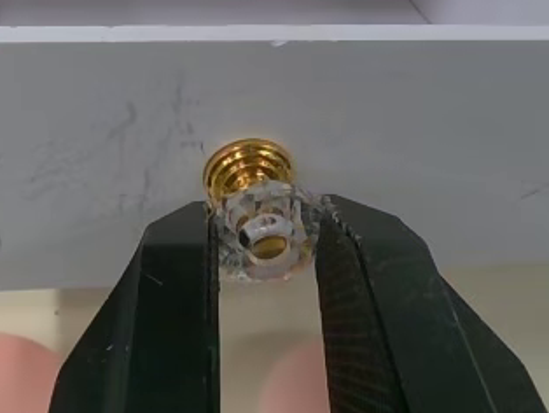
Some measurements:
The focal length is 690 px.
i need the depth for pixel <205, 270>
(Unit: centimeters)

7.6 centimeters

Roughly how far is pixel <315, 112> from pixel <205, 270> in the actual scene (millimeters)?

34 millimeters

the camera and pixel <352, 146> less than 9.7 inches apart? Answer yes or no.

yes

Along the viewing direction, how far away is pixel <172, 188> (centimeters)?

10.4 centimeters

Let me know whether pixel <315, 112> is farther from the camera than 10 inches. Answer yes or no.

no

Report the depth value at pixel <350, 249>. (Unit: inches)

3.3 inches

